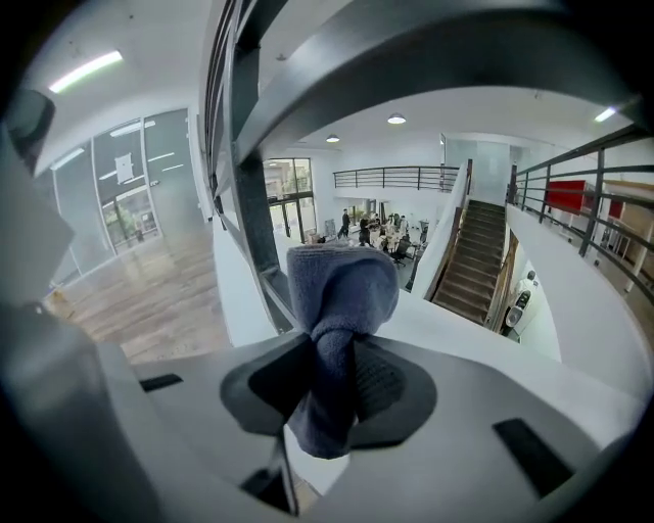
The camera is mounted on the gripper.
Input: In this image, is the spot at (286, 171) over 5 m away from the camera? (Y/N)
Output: Y.
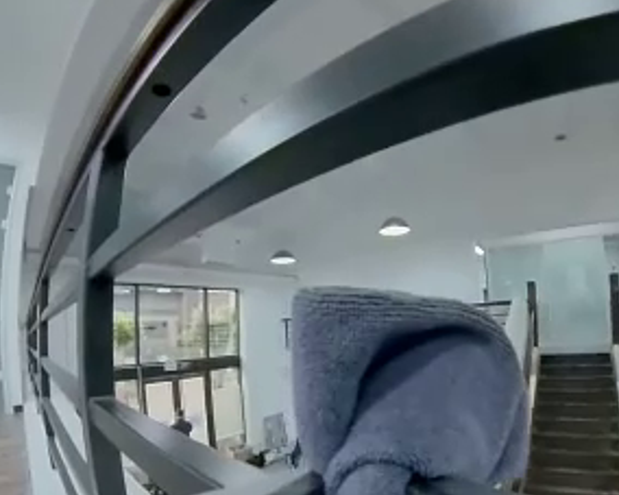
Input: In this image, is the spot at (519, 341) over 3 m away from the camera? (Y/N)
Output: Y.
